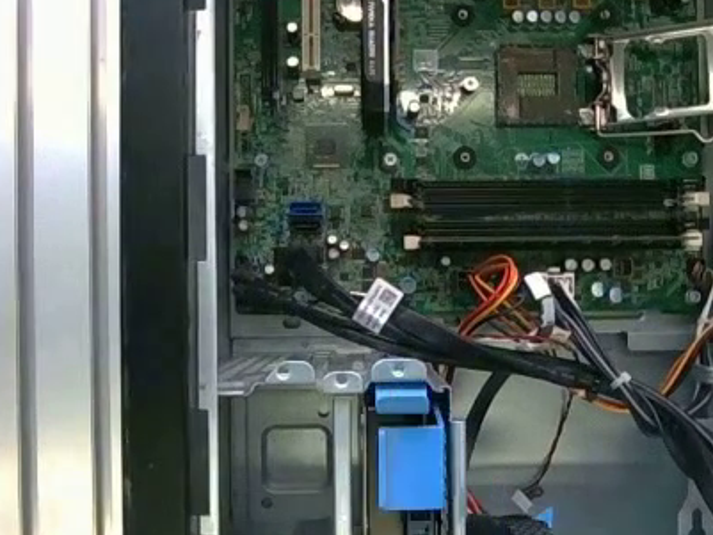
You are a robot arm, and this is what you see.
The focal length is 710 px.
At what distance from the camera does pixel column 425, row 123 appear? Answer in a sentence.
Relative to the camera, pixel column 425, row 123 sits at a depth of 364 mm.
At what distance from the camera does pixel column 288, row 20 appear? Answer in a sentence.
Relative to the camera, pixel column 288, row 20 sits at a depth of 363 mm.
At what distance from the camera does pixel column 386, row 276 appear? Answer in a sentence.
Relative to the camera, pixel column 386, row 276 sits at a depth of 360 mm.
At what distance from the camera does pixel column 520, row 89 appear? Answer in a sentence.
Relative to the camera, pixel column 520, row 89 sits at a depth of 364 mm.
